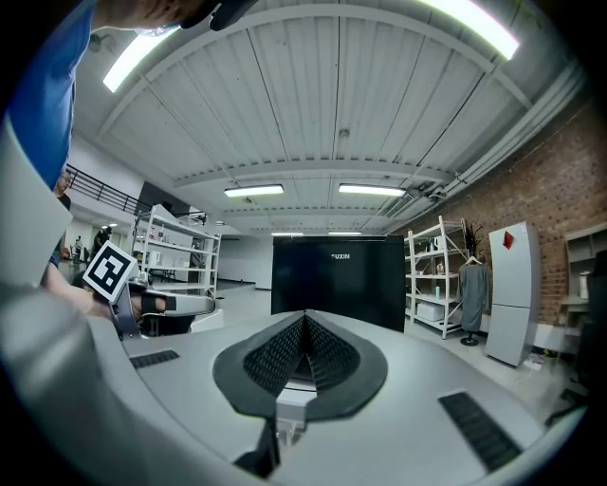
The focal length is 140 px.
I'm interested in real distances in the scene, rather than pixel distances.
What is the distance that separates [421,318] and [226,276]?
6633mm

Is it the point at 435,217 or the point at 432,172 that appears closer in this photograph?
the point at 432,172

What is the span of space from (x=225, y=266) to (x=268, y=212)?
3378 mm

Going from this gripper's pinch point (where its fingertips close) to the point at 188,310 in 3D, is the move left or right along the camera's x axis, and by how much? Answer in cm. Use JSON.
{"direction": "left", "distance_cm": 14.7}

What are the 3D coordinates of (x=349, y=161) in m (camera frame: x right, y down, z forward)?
(0.708, -1.268, 2.104)

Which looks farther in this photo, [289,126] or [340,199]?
[340,199]

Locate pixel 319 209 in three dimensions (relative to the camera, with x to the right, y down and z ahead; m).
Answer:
(0.382, -0.883, 4.072)

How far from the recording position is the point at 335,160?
212.7 centimetres

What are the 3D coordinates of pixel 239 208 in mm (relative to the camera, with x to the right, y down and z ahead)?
(-2001, -944, 4015)

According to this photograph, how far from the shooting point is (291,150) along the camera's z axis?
1.98m

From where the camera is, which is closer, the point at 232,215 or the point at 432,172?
the point at 432,172

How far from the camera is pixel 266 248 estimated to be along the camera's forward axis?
554.8cm

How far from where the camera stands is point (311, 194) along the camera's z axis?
3.25m

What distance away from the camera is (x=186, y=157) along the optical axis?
6.052 ft

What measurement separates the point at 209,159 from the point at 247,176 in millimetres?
757

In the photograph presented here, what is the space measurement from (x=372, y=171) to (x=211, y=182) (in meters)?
2.94

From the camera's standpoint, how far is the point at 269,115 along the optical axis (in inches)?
54.14

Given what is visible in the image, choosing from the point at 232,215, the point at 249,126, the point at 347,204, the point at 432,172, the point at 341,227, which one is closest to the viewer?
the point at 249,126

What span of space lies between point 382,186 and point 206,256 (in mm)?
4455

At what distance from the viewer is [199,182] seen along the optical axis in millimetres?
2346

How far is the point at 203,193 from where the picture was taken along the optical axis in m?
3.03

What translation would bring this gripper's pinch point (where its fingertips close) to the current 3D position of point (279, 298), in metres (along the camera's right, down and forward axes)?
(-0.075, 0.127, 0.307)

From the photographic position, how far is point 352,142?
1771mm

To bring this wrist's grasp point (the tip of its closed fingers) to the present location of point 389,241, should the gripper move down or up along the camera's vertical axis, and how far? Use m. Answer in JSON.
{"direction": "up", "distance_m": 0.047}

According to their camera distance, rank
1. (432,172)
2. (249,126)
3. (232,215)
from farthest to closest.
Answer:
(232,215) → (432,172) → (249,126)

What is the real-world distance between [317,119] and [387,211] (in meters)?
3.07

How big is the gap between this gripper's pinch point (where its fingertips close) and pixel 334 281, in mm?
303
